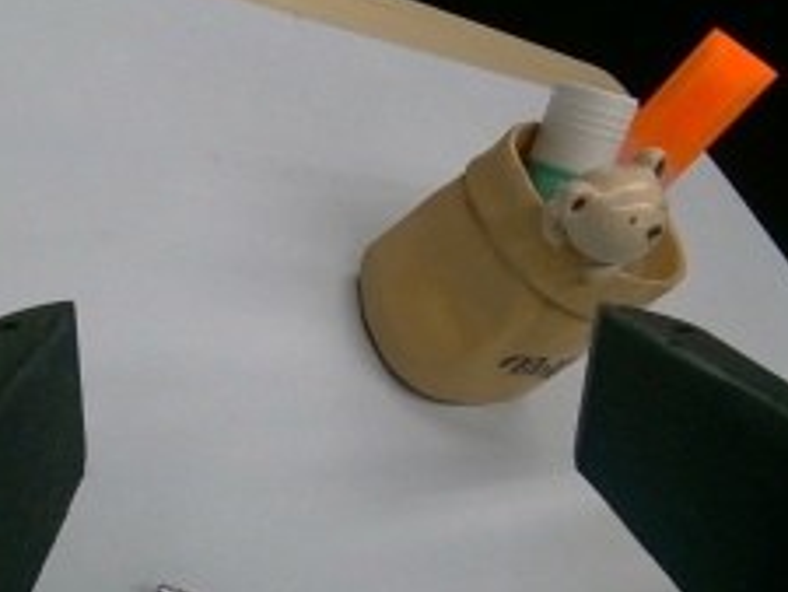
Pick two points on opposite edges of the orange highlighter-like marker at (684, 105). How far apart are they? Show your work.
Real size: about 2.3 cm
Endpoints: (663, 85), (717, 136)
Size in pixels = sqrt((717 - 663)^2 + (136 - 85)^2) = 74 px
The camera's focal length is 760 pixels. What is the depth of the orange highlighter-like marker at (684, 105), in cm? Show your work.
Distance from the camera = focal length * real size / size in pixels = 760 * 2.3 / 74 = 23.6 cm
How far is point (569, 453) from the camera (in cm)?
29.3
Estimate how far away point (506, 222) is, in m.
0.225
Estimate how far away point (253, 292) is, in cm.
25.4
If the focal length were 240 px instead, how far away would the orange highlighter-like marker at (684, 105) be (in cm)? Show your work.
Distance from the camera = focal length * real size / size in pixels = 240 * 2.3 / 74 = 7.5 cm
